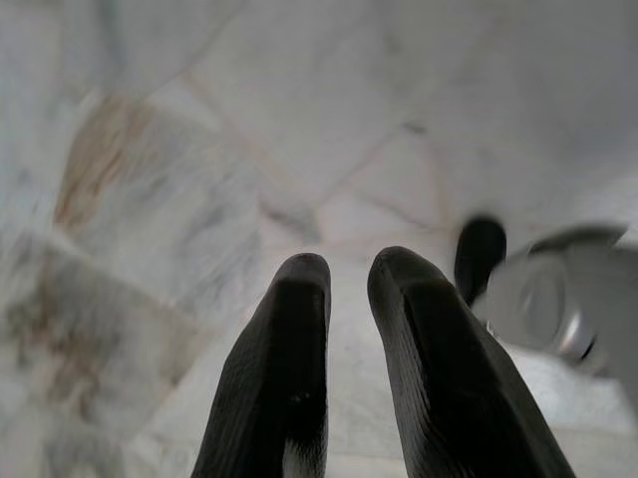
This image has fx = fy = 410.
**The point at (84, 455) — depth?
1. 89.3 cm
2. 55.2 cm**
1

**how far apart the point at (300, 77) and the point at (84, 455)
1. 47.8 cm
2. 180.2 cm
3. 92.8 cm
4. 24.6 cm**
3

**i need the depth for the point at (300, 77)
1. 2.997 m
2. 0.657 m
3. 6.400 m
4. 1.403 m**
2

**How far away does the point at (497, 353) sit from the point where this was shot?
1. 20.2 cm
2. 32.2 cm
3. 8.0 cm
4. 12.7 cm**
3

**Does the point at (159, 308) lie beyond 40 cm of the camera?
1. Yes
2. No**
1

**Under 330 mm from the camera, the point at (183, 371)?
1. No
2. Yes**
1

